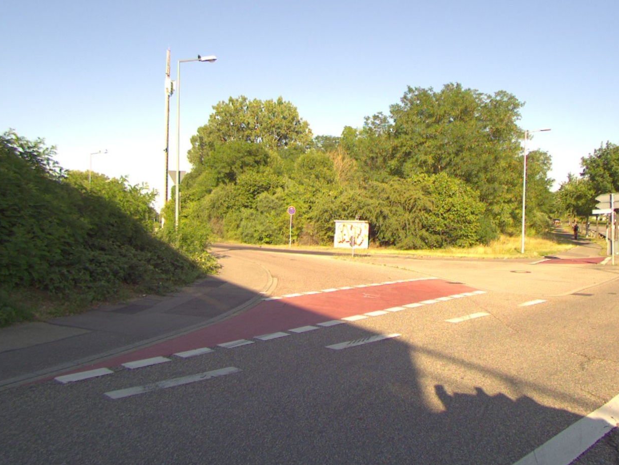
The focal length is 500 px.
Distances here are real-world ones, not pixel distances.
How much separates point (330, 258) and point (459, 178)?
1934cm

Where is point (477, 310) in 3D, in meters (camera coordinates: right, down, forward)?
(3.26, 1.46, 9.75)

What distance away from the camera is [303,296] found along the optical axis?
11330 millimetres

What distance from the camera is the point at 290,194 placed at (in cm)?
4383

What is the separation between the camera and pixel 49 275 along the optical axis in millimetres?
8764

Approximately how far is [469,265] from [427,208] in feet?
52.4

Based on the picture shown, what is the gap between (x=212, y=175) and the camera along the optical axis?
52.4 m

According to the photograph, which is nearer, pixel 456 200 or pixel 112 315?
pixel 112 315

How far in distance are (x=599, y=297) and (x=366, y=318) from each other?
7.03 metres

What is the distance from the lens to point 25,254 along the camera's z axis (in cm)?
815

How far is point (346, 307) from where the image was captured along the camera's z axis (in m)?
9.93

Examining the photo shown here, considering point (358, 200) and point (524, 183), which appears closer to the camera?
point (358, 200)

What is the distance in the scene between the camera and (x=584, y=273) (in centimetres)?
1807

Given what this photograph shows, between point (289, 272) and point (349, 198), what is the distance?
2374 cm

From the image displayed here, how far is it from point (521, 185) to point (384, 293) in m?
36.1

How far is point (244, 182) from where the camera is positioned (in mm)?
46555

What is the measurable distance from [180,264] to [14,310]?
6341 millimetres

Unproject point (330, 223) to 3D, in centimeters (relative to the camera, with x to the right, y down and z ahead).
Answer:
(169, -70, 3941)

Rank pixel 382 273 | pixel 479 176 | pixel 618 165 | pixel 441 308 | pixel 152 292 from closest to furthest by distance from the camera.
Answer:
pixel 441 308
pixel 152 292
pixel 382 273
pixel 618 165
pixel 479 176

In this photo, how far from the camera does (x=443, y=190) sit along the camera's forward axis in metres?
37.1

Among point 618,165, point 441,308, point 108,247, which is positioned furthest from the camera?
point 618,165

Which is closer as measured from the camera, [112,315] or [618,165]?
[112,315]

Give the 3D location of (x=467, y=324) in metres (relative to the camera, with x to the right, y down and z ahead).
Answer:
(2.62, 1.48, 8.31)
